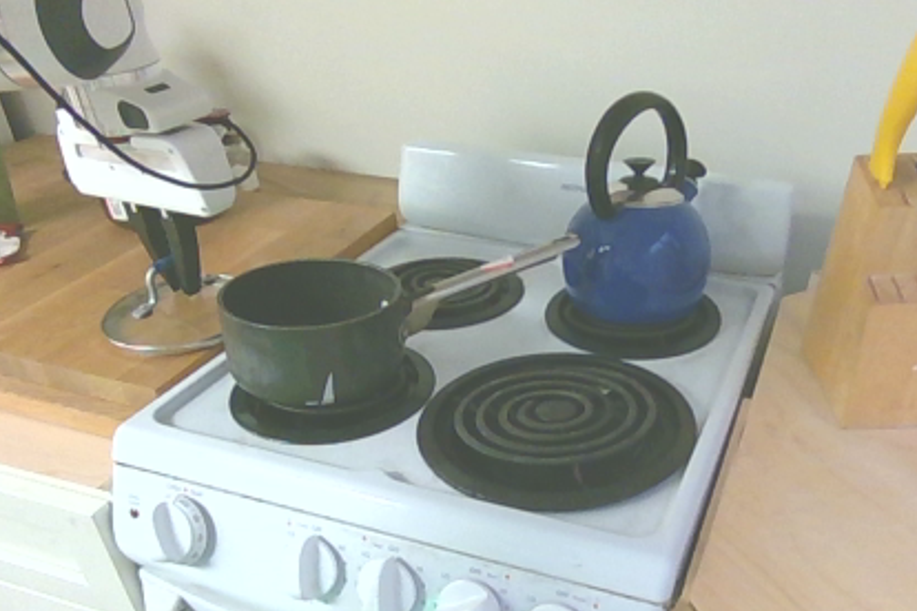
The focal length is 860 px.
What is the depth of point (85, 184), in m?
0.84
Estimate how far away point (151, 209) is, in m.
0.84
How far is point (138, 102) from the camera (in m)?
0.72
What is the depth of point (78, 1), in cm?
62.7
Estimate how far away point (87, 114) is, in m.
0.74
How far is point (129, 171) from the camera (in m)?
0.79
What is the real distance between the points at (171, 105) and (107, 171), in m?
0.13
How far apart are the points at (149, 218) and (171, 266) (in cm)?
5.4
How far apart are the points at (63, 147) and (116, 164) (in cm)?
7.5
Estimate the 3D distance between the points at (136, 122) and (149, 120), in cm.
1.8
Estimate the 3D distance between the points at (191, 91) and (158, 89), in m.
0.03
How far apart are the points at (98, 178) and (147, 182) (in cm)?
7.4
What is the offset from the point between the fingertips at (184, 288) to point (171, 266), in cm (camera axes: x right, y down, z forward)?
-1.0, -2.2, -0.7
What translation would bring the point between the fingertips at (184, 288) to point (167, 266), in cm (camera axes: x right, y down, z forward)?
-1.3, -2.1, -1.2
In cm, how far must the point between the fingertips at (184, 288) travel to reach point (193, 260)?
4.3
